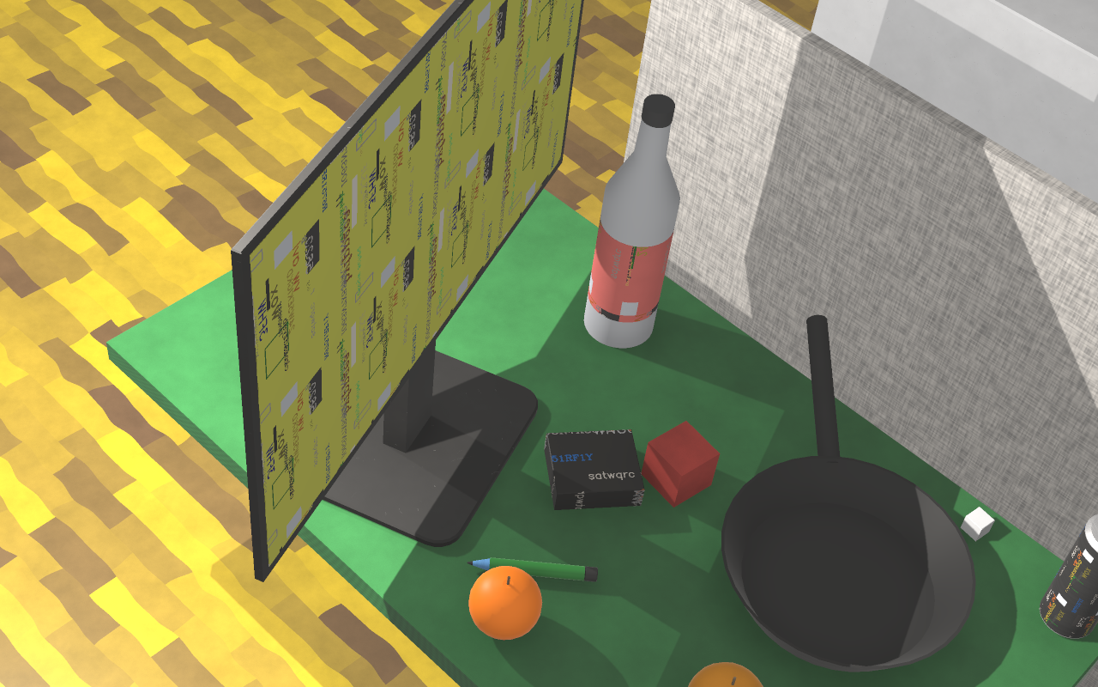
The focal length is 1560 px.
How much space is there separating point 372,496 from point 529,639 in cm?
20.9

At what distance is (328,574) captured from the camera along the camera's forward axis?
2.501 metres

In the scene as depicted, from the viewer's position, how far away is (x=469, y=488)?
151.3 centimetres

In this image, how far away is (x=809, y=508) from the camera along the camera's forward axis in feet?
5.065

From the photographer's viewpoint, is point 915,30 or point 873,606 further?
point 915,30

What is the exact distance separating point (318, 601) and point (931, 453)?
984 millimetres

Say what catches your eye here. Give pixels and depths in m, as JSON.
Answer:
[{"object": "cube", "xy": [679, 464], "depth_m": 1.507}, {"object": "bottle", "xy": [635, 235], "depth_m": 1.552}]

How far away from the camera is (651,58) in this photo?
210.8cm

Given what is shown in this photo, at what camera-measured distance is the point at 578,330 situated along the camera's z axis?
168.4 cm

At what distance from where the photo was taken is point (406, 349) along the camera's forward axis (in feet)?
4.527

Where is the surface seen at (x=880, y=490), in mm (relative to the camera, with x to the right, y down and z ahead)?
(327, 145, 1538)

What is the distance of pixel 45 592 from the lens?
2.427 m

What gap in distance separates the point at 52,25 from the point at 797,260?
1.991 m

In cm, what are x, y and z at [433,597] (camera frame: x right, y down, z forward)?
(-10.6, 23.3, 143.7)

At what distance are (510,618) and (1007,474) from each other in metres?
0.906

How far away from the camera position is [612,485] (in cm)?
151.0

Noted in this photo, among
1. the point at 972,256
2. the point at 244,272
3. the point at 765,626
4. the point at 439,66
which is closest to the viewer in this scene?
the point at 244,272
